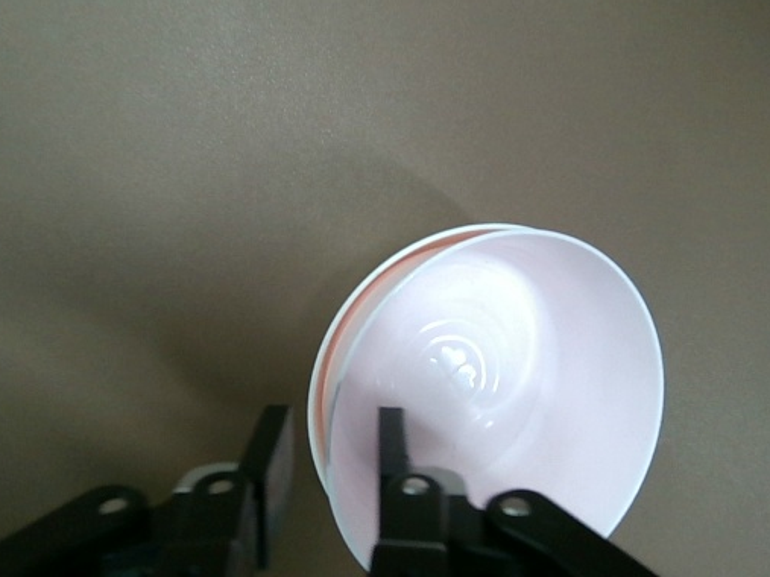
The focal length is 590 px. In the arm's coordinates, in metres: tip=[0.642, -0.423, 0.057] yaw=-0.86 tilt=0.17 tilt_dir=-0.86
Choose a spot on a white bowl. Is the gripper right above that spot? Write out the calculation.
White bowl: at (512, 342)
Spot straight below the gripper: (327, 413)
Offset right in the image ≈ 0.071 m
Offset up in the image ≈ 0.010 m
Image right, in the arm's axes = (cos(yaw), sin(yaw)) = (cos(-0.86), sin(-0.86)) = (0.652, -0.758)
Image up, in the arm's axes = (-sin(yaw), cos(yaw)) = (0.758, 0.652)
Move = offset right · image right + offset up · image up = 0.071 · (0.652, -0.758) + 0.010 · (0.758, 0.652) = (0.054, -0.047) m
Target = tip + move = (0.642, -0.423) + (0.054, -0.047) = (0.696, -0.470) m
Length of the move = √(0.054² + (-0.047)²) = 0.072 m
Lined up (within 0.02 m)? 0.072 ≥ 0.02, so no
